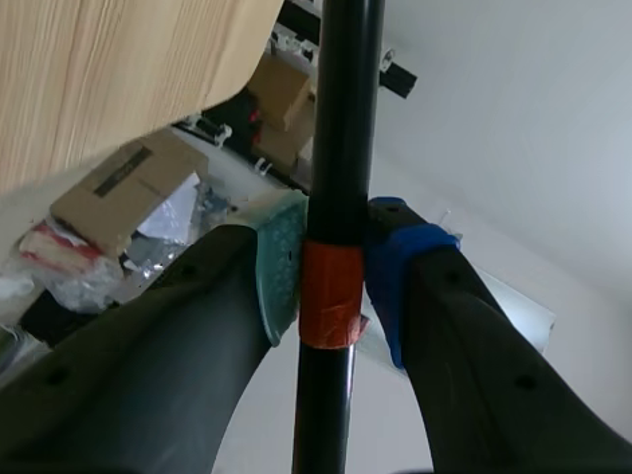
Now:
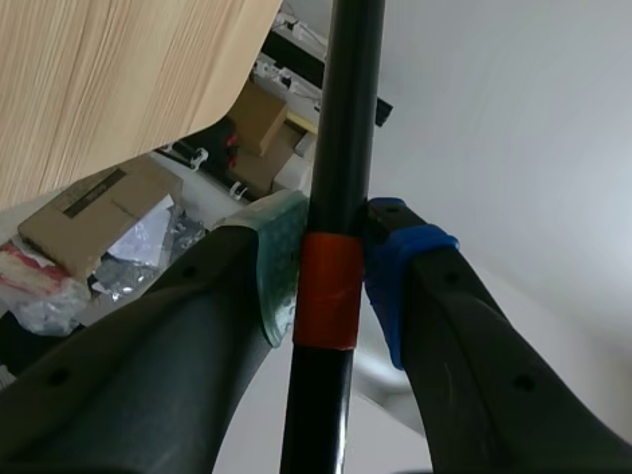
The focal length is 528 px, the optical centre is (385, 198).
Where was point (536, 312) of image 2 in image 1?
[566, 283]
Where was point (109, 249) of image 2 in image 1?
[138, 227]
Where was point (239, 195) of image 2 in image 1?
[264, 171]
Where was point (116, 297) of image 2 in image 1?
[147, 274]
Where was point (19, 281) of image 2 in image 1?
[54, 260]
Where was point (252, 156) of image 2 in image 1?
[277, 131]
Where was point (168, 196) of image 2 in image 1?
[194, 174]
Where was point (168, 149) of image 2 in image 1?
[191, 126]
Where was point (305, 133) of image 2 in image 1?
hidden
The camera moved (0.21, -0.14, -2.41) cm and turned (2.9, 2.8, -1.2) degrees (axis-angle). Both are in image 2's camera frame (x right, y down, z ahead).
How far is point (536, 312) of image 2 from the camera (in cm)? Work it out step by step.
In image 1: (566, 283)
Lens distortion: small
Corrected for the turn = (566, 283) rotated by (-2.9, -2.8, 1.2) degrees = (537, 313)
Shift in x = 537 - 536 = 1 px, too small to triangulate
Depth ≈ 248.9 cm
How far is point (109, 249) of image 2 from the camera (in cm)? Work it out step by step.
In image 1: (138, 227)
Lens distortion: small
Corrected for the turn = (138, 227) rotated by (-2.9, -2.8, 1.2) degrees = (104, 249)
Shift in x = 104 - 109 = -5 px, too small to triangulate
Depth ≈ 168.6 cm
